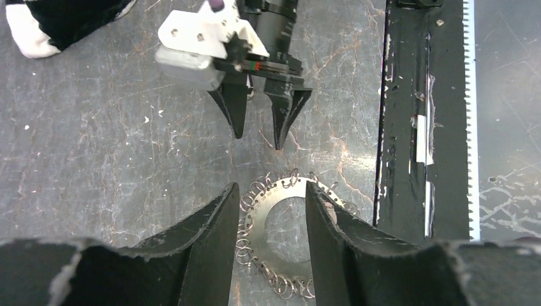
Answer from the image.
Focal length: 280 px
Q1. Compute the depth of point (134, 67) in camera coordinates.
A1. About 454 mm

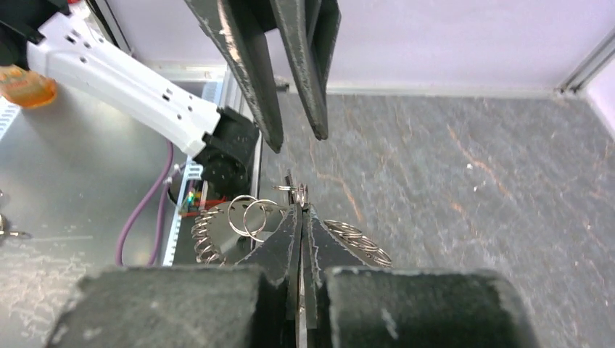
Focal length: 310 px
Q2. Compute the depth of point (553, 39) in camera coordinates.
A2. About 646 mm

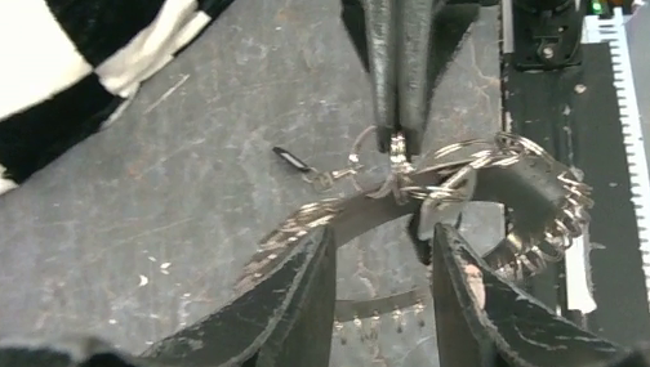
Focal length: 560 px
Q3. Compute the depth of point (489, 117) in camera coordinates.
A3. About 555 mm

